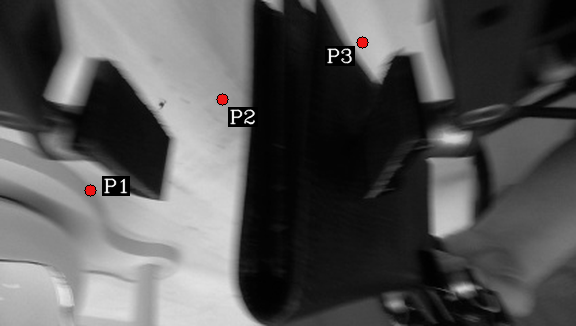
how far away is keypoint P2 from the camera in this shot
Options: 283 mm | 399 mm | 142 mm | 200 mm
200 mm
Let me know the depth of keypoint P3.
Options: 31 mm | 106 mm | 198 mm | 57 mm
198 mm
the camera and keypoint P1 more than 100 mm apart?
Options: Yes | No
Yes
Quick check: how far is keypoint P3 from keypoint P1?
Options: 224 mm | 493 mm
224 mm
